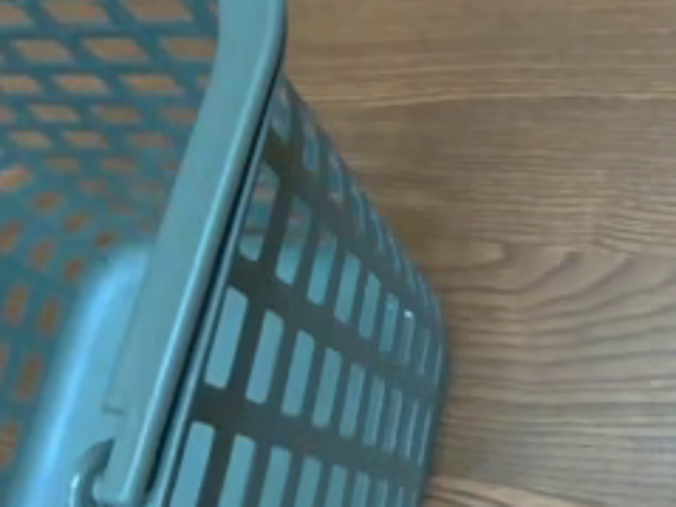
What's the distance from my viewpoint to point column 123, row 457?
0.201 metres

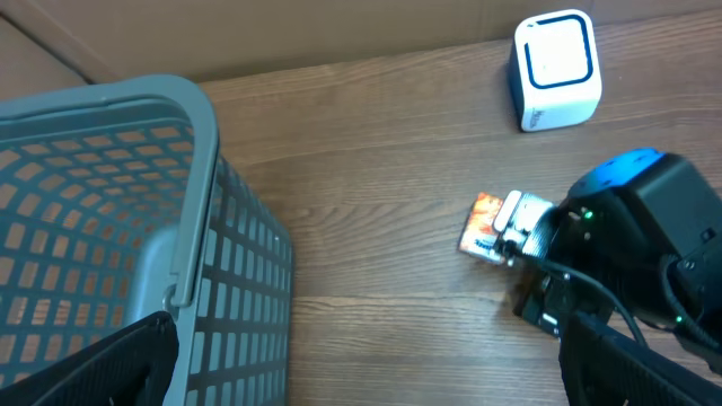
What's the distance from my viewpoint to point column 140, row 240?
0.510 metres

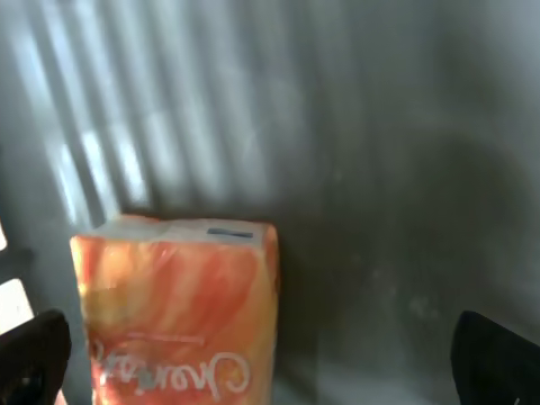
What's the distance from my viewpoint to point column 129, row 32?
0.102 metres

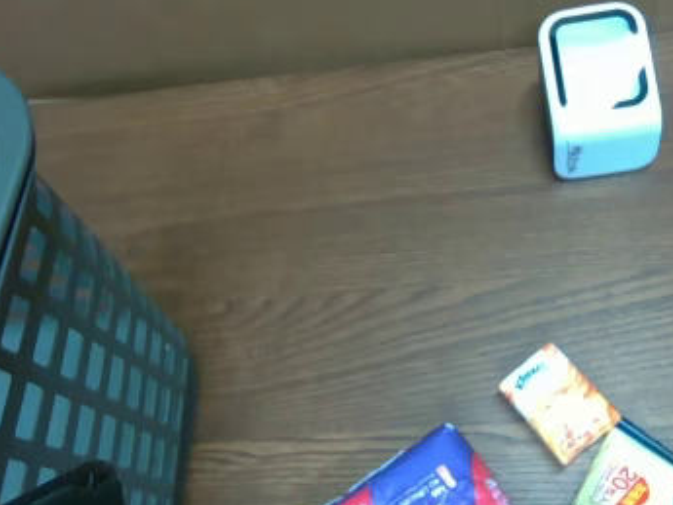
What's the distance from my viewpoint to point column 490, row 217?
0.545 metres

